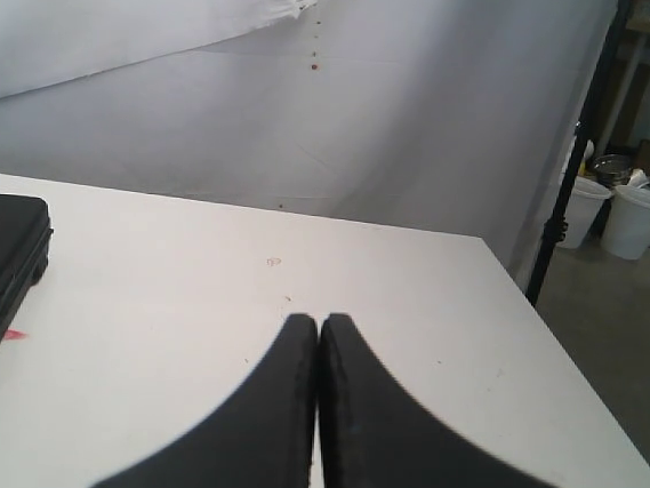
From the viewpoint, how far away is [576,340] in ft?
6.50

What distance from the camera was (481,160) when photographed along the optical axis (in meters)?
1.02

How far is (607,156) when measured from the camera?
3.50m

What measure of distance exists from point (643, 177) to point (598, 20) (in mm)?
2672

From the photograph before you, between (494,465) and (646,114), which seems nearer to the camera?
(494,465)

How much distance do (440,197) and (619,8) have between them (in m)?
0.41

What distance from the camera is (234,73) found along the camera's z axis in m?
0.91

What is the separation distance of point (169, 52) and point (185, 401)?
65.6 centimetres

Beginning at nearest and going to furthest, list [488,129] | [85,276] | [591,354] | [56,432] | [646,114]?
[56,432]
[85,276]
[488,129]
[591,354]
[646,114]

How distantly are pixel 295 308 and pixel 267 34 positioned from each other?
0.54 metres

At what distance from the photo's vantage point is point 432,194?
1045 mm

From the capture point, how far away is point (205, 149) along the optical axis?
961mm

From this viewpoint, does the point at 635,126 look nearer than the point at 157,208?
No

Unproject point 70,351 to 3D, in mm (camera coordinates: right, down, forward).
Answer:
(-188, 79, 417)

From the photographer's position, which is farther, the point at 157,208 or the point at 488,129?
the point at 488,129

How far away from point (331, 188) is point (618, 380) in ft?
4.30

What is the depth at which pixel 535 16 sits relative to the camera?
92.0cm

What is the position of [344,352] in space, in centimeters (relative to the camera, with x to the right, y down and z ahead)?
(0.3, 1.9, 9.7)

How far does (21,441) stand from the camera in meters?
0.34

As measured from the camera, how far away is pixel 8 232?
43.9 cm

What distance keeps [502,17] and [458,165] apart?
0.827 ft

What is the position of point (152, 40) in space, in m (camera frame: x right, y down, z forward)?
(-0.270, -0.319, 0.871)

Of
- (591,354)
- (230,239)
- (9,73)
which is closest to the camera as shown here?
(230,239)
